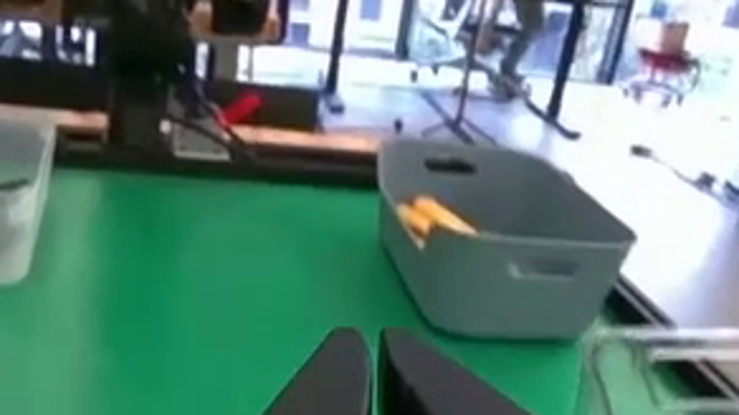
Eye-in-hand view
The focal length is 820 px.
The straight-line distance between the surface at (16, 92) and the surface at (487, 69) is 350 cm.
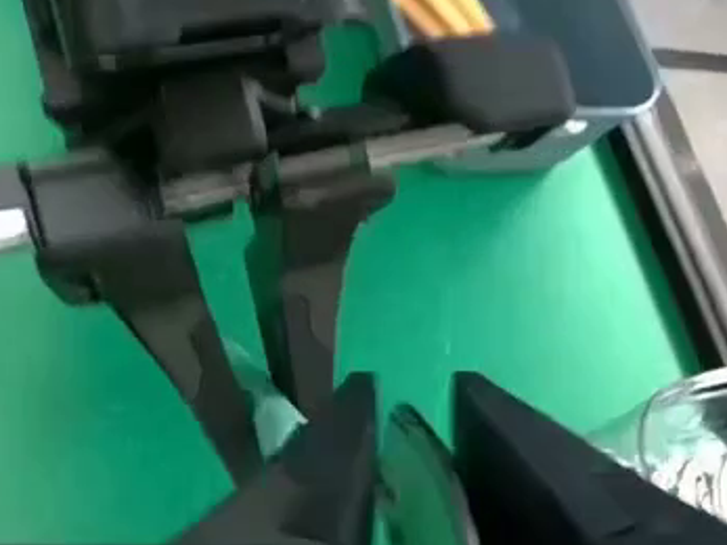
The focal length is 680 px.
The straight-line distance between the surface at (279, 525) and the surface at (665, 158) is 47 cm.
